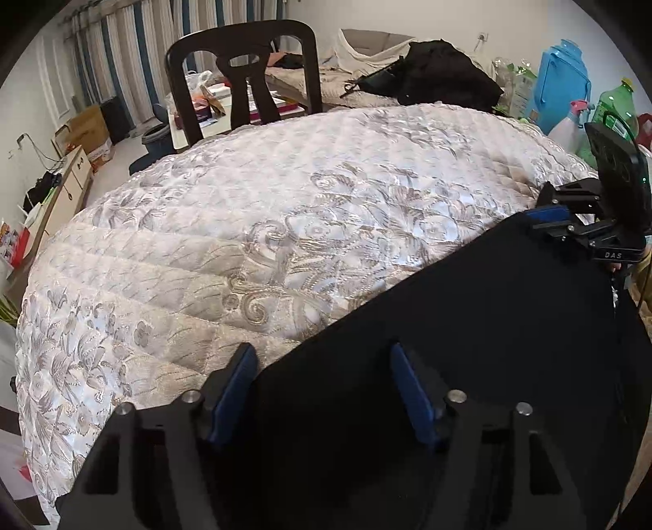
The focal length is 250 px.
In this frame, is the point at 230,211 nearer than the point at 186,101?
Yes

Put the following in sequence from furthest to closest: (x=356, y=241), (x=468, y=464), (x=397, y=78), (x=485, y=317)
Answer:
(x=397, y=78), (x=356, y=241), (x=485, y=317), (x=468, y=464)

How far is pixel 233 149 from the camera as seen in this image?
22.8 cm

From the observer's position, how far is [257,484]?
76 mm

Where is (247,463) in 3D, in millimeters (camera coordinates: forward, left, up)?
(82, 31, -77)

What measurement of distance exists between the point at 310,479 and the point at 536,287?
0.189m

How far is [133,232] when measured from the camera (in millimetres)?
163

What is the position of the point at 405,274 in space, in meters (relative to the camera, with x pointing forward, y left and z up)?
(0.148, -0.051, 0.004)

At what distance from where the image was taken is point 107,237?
0.527 ft

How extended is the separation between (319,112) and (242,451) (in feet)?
2.457

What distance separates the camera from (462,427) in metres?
0.053

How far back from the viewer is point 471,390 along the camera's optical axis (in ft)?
0.327

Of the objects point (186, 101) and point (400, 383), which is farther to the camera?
point (186, 101)

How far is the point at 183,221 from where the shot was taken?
0.168 m

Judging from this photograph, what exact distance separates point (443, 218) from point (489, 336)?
10.3 cm

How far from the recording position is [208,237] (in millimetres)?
160

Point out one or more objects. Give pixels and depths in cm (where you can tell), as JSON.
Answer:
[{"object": "black bag", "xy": [444, 73]}, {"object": "blue container", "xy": [562, 81]}, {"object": "dark wooden chair", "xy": [244, 73], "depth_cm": 43.7}]

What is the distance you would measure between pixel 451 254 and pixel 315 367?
0.115m
